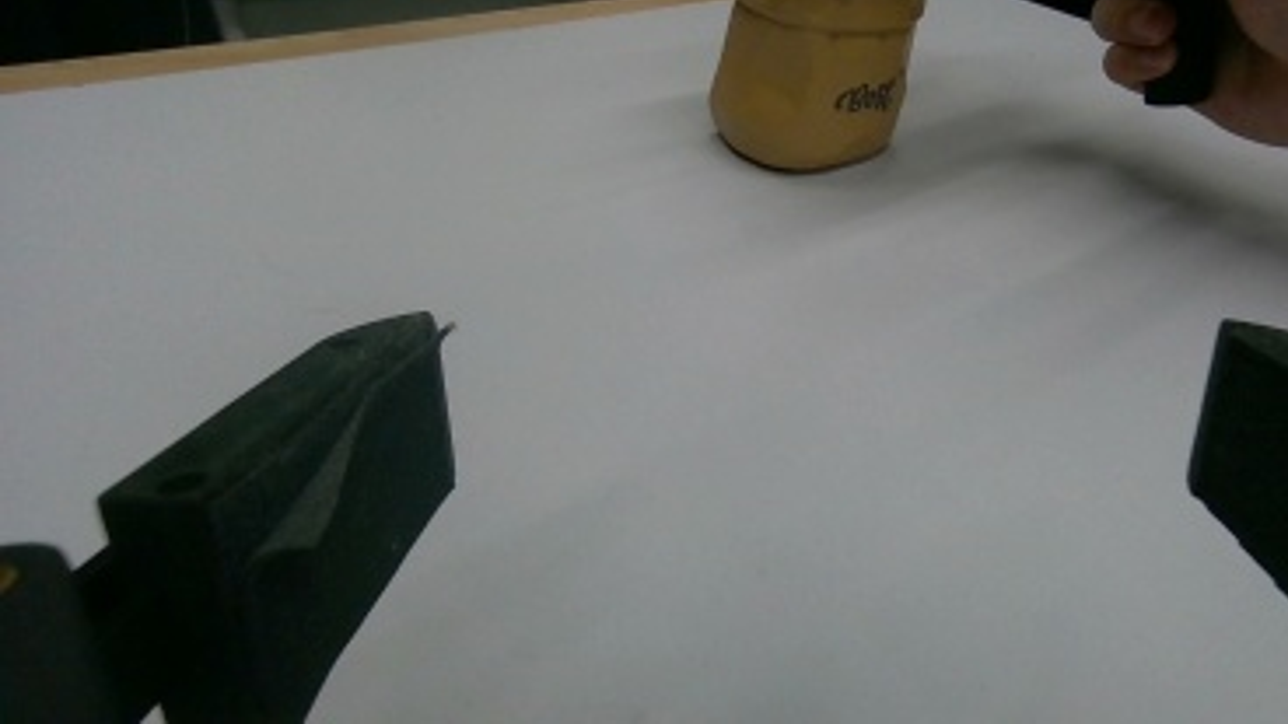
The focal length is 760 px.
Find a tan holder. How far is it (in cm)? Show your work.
Location: (810, 68)
Opposite edges: (725, 42), (903, 79)
Span in the image = √((903 - 725)² + (79 - 42)²) = 182 px
Real span ≈ 7.4 cm
Distance = focal length × real span / span in the image = 760 × 7.4 / 182 = 30.9 cm
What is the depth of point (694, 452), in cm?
19.0
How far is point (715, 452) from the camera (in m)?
0.191
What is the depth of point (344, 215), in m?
0.262
